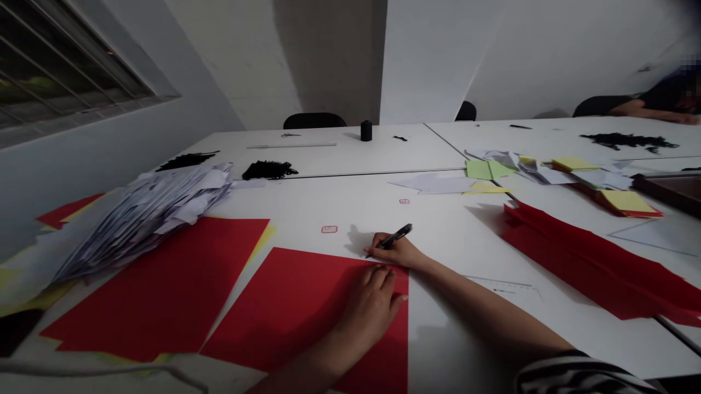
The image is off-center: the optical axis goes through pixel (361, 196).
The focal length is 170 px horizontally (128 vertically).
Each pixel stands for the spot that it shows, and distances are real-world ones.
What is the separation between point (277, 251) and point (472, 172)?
26.78 inches

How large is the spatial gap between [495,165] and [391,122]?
25.29 inches

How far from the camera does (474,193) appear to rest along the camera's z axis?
53.2 centimetres

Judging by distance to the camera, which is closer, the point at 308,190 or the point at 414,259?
the point at 414,259

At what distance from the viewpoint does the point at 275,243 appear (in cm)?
39.7

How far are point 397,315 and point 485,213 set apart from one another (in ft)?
1.27

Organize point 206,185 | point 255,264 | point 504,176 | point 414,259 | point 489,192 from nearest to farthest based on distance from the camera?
1. point 414,259
2. point 255,264
3. point 206,185
4. point 489,192
5. point 504,176

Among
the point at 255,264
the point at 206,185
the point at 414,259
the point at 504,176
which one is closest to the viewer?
the point at 414,259

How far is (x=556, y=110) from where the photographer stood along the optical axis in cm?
194.1

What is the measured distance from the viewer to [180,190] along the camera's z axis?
1.285 feet

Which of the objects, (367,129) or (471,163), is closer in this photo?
(471,163)

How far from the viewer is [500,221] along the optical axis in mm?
441

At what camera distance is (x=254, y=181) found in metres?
0.57

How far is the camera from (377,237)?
1.102 feet

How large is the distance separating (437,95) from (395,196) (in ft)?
2.70

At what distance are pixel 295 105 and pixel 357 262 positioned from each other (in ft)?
5.84

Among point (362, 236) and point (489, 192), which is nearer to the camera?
point (362, 236)

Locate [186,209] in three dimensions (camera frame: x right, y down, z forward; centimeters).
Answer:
(-37.8, 3.6, 37.3)

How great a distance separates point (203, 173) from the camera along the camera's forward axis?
17.89 inches

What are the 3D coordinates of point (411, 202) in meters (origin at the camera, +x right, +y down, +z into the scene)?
(0.144, 0.022, 0.501)

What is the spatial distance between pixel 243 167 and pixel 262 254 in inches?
18.38

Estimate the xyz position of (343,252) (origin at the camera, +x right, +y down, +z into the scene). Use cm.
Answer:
(-3.9, 16.2, 37.9)

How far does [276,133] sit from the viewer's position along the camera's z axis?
0.94 meters
